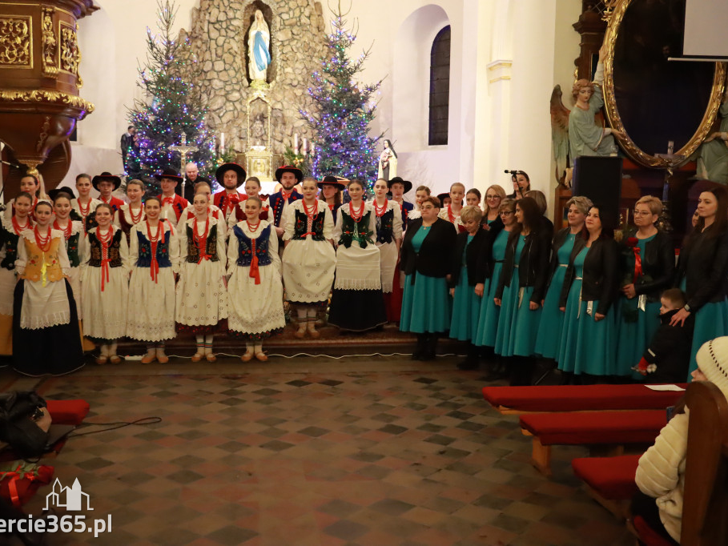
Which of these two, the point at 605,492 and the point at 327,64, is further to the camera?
the point at 327,64

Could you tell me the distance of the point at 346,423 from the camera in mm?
5615

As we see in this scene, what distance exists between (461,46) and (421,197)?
8.83 m

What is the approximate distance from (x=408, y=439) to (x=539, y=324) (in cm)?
193

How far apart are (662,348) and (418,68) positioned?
1344 cm

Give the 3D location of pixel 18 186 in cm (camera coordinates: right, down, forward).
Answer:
(-421, -106, 852)

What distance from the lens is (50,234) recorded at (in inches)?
274

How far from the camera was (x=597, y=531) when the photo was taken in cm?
384

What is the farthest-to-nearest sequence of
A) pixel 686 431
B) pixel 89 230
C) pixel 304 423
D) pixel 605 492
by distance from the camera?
1. pixel 89 230
2. pixel 304 423
3. pixel 605 492
4. pixel 686 431

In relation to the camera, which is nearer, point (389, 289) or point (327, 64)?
point (389, 289)

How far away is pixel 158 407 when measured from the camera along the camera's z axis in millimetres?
5932

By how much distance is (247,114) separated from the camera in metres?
17.4

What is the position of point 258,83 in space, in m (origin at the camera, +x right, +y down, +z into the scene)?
(-2.60, -4.66, 17.36)

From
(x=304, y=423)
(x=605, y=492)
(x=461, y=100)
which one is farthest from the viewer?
(x=461, y=100)

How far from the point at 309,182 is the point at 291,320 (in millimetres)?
1793

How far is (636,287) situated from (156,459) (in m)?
4.03

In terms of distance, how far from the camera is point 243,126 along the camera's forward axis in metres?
17.4

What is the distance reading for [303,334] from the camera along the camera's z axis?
27.3 ft

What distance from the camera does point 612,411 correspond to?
451 centimetres

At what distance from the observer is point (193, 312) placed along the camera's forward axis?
7.46m

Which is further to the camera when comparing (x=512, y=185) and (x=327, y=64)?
(x=327, y=64)

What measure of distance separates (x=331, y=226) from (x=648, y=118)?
14.8 feet

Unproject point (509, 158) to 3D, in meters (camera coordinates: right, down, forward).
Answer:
(2.29, -1.81, 11.18)
